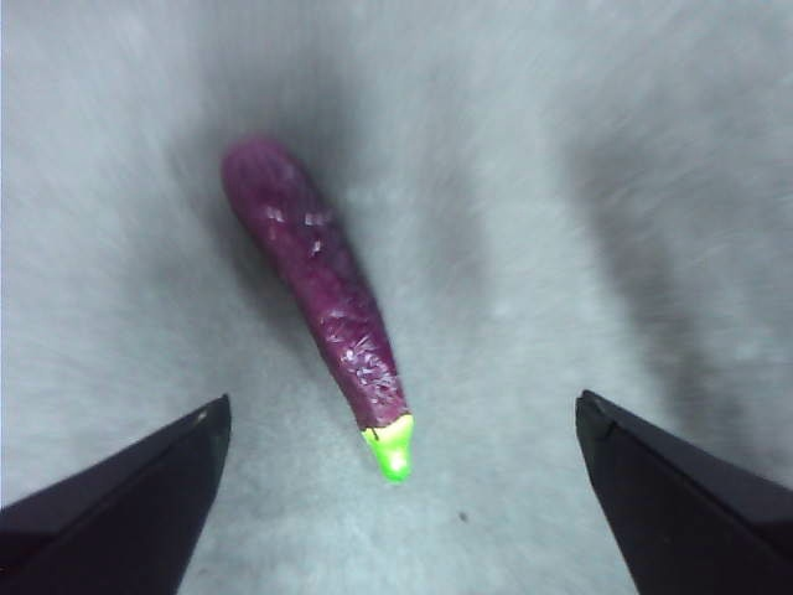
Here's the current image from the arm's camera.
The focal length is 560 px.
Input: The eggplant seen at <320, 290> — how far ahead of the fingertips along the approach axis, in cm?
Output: about 11.9 centimetres
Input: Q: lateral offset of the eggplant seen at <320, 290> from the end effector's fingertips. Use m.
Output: left 0.038 metres
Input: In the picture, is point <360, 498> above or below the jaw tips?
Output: below
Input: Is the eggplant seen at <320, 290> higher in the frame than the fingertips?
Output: yes
